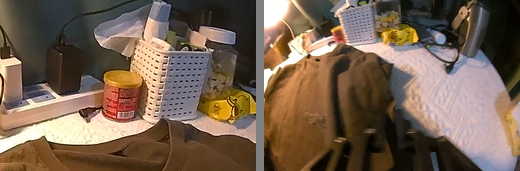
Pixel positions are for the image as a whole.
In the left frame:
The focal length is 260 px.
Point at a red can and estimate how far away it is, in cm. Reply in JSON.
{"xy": [121, 96], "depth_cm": 36.6}
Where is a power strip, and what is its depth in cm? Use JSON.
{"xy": [42, 105], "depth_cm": 36.2}
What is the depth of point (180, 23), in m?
0.385
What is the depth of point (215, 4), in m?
0.515
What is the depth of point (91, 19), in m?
0.366
